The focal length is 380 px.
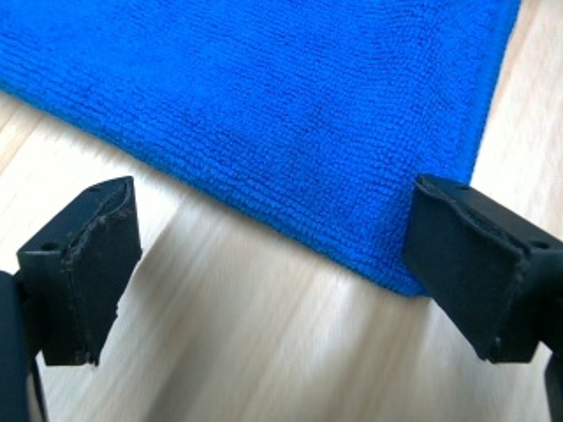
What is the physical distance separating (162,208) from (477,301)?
81 millimetres

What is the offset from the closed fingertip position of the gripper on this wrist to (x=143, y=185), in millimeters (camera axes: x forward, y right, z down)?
(3, -36, -3)

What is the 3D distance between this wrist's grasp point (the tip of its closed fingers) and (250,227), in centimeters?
1.0

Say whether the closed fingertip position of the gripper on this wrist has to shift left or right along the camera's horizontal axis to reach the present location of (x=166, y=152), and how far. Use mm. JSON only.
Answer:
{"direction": "left", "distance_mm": 29}

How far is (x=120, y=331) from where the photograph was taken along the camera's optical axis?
0.314ft

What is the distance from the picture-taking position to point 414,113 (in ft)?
0.363

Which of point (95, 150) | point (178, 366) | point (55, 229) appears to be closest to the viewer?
point (55, 229)

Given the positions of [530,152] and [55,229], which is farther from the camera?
[530,152]

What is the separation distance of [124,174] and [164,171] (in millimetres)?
12

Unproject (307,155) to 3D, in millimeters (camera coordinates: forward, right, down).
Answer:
(105, 7, -15)

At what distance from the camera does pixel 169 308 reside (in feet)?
0.324

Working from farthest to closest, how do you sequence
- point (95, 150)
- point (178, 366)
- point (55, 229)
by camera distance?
point (95, 150) → point (178, 366) → point (55, 229)

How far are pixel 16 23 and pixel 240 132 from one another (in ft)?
0.310

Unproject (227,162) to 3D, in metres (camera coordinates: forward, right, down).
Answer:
(0.112, -0.016, -0.014)

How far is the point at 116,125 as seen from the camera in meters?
0.114

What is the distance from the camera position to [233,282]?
102mm

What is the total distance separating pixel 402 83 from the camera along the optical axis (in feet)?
0.377

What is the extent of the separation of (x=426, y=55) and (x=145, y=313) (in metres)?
0.111

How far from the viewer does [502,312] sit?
0.233 ft

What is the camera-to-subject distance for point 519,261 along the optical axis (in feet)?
0.220

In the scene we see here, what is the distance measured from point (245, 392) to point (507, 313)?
0.195 feet

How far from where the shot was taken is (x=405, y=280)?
0.102 meters

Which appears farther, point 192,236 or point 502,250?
point 192,236

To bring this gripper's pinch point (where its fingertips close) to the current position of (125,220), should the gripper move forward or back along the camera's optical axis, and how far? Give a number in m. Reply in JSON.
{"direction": "back", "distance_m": 0.023}

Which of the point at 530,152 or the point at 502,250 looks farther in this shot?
the point at 530,152

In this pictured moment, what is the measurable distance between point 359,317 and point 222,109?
0.068 m

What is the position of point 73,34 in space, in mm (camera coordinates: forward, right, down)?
(126, -73, -62)
